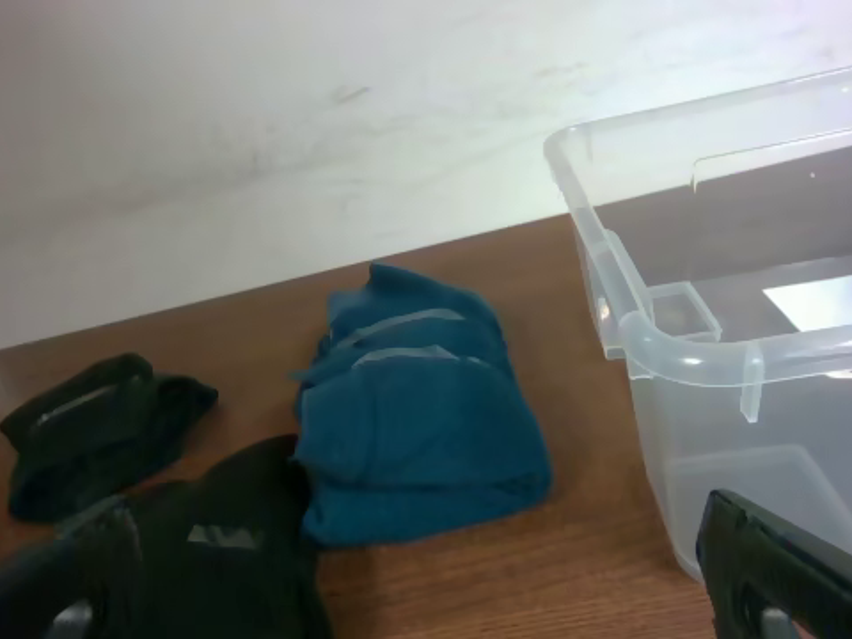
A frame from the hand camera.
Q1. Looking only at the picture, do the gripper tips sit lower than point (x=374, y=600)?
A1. No.

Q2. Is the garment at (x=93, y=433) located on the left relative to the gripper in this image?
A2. Yes.

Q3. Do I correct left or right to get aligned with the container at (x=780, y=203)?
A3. Looks like right.

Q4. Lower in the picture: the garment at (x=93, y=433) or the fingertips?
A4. The fingertips are lower in the picture.

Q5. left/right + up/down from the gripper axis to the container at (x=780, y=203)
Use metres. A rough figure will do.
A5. Shift 0.25 metres right and 0.03 metres down.

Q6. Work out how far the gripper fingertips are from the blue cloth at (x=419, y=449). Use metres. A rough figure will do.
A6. It's 0.18 metres.

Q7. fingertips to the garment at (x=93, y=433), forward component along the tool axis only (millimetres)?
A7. I'd say 245 millimetres.

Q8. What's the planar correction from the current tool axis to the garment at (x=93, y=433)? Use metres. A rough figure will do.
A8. Move the gripper 0.23 metres left and 0.17 metres down.

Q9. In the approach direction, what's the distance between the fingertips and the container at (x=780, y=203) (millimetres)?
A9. It's 330 millimetres.

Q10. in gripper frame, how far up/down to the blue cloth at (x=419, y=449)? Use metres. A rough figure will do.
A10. Move 0.10 metres down.

